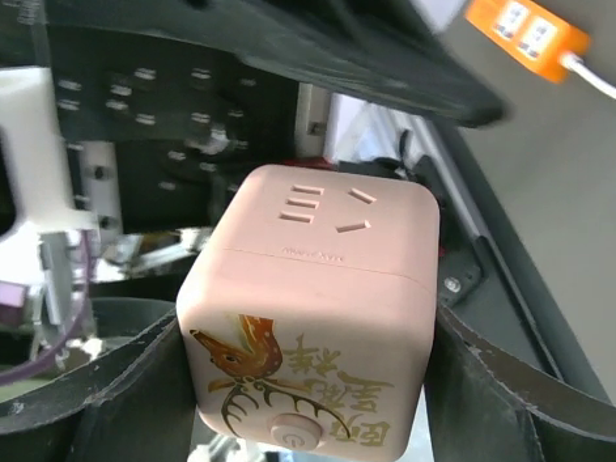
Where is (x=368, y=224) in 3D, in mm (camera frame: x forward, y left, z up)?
(124, -15, 2)

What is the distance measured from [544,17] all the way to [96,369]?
1.679ft

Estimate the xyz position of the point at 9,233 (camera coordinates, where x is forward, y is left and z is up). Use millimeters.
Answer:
(187, 107, -1)

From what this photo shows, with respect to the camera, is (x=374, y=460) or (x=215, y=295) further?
(x=374, y=460)

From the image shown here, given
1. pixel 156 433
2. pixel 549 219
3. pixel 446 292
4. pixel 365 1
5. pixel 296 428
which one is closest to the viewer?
pixel 156 433

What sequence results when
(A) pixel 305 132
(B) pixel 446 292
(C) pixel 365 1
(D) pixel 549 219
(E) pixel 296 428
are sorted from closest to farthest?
(E) pixel 296 428, (C) pixel 365 1, (A) pixel 305 132, (D) pixel 549 219, (B) pixel 446 292

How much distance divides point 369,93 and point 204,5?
0.050m

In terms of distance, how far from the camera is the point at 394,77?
120 millimetres

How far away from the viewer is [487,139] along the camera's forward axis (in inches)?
21.78

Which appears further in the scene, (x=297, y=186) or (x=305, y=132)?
(x=305, y=132)

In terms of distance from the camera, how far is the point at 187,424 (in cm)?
12.2

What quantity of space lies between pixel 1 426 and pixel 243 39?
0.337ft

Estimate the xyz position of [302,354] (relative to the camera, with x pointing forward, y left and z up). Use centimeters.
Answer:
(11.0, 0.1, -2.6)

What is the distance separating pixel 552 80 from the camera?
47.4 centimetres

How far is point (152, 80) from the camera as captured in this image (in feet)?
0.547

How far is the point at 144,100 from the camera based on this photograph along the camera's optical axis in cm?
16.9

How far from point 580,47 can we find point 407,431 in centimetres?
45.6

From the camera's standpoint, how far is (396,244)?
0.388 feet

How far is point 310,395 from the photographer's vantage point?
0.385 feet

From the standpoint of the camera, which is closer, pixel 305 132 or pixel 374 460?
pixel 374 460

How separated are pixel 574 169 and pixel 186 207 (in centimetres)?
37.1

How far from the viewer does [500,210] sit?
0.516m

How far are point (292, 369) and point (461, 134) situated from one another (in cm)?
53.9
